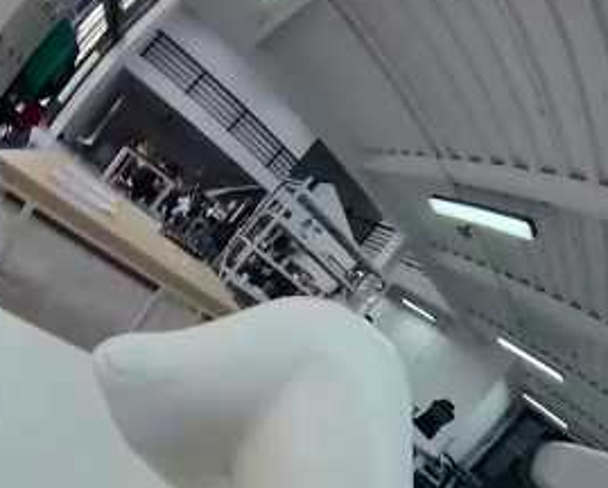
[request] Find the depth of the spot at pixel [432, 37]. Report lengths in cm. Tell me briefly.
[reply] From where the picture was taken, the spot at pixel [432, 37] is about 224.1 cm away.
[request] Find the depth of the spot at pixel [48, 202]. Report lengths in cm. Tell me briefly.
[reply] From where the picture was taken, the spot at pixel [48, 202] is about 86.2 cm away.
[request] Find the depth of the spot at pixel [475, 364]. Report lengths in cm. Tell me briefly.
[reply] From where the picture was taken, the spot at pixel [475, 364] is about 513.6 cm away.
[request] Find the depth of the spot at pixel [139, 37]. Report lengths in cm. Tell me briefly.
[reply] From where the picture was taken, the spot at pixel [139, 37] is about 519.6 cm away.
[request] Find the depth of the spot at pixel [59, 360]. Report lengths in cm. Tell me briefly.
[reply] From where the picture was taken, the spot at pixel [59, 360] is about 29.6 cm away.
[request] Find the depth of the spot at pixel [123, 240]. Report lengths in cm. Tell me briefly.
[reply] From where the picture was taken, the spot at pixel [123, 240] is about 98.8 cm away.
